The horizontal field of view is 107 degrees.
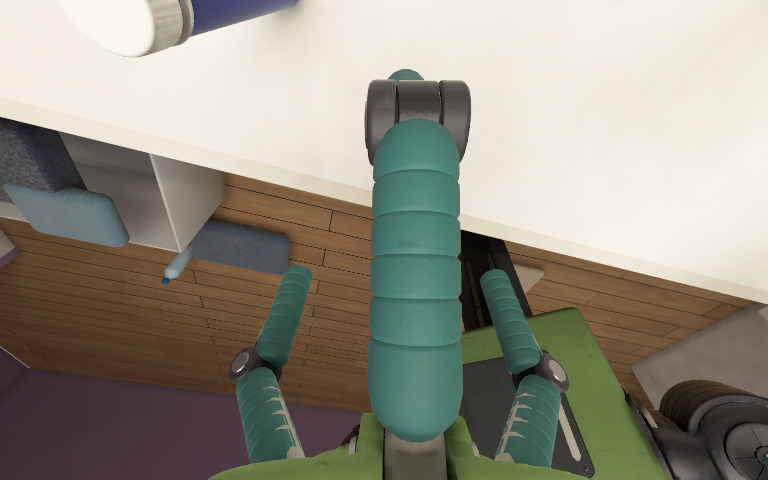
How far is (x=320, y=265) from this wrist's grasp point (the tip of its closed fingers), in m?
1.584

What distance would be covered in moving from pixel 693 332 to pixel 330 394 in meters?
3.067

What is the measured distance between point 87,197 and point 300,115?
0.973 meters

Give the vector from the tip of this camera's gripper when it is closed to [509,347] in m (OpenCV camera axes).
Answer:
(0.044, 0.048, -0.015)

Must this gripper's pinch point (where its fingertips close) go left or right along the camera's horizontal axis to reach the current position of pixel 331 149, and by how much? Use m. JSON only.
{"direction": "left", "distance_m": 0.047}

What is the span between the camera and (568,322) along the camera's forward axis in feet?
1.275

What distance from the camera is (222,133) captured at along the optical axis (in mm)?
215

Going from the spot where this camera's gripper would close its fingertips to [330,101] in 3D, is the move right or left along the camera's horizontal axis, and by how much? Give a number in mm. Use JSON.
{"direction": "left", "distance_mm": 43}

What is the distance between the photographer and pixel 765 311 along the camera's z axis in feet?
4.688

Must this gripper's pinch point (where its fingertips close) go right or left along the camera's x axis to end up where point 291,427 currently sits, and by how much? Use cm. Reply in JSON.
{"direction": "left", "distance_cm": 3.5}

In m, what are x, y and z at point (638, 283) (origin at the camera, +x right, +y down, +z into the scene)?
(1.466, 0.251, 1.654)

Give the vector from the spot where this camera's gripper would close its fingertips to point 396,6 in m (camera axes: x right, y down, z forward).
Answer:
(0.001, -0.127, 0.030)

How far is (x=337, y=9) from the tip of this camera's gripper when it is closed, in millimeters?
135

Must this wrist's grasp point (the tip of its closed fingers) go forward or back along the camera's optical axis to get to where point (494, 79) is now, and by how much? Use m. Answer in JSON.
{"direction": "forward", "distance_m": 0.053}

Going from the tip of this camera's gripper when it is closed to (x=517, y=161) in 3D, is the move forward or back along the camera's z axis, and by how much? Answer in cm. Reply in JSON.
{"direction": "forward", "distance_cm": 9.0}

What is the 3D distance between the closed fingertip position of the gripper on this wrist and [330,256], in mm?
1511

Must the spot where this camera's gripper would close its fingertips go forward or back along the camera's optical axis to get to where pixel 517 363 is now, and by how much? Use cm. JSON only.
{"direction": "back", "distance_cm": 2.0}

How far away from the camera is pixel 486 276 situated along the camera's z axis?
14.3 centimetres

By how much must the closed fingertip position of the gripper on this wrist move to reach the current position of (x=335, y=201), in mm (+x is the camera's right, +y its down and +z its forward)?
(-235, -177, 1221)

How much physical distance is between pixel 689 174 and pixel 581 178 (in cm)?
7.9
